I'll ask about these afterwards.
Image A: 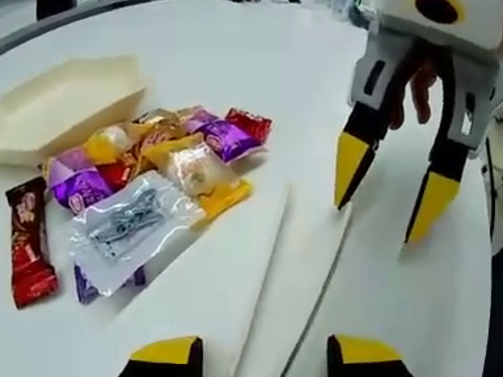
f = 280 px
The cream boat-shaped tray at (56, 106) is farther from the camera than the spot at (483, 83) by 0.141 meters.
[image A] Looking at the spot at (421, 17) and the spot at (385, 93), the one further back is the spot at (385, 93).
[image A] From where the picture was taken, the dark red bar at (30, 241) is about 0.130 meters away.
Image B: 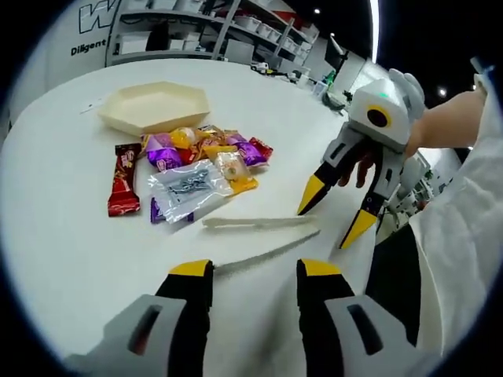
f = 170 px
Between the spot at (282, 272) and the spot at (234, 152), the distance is 0.156 meters.
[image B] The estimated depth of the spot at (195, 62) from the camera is 0.689 meters.
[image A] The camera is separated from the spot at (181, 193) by 0.173 meters.
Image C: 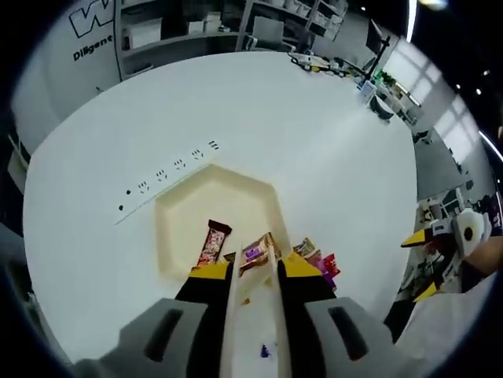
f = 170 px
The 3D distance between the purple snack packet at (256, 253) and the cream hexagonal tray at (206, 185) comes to 0.143 meters.
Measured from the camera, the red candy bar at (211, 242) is 0.228 meters away.
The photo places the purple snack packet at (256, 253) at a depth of 0.230 meters.
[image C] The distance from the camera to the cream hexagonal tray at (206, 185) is 0.282 meters.
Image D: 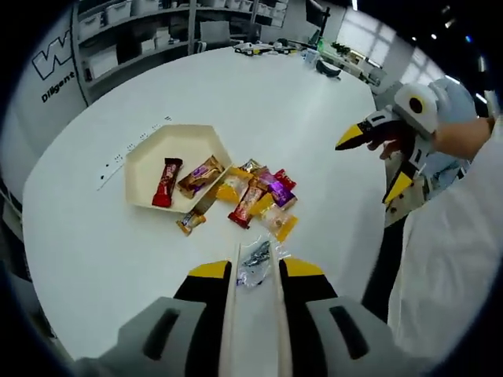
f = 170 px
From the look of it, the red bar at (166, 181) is 0.256 meters from the camera.
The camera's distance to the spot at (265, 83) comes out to 0.563 meters.
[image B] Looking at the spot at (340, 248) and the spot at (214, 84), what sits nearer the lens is the spot at (340, 248).
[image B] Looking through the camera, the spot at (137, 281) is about 0.093 meters away.
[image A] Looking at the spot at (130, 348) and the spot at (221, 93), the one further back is the spot at (221, 93).
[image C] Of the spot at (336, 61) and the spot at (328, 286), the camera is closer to the spot at (328, 286).
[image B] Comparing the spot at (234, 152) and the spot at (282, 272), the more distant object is the spot at (234, 152).
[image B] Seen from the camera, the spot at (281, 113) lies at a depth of 0.453 meters.
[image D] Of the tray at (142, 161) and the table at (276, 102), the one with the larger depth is the table.
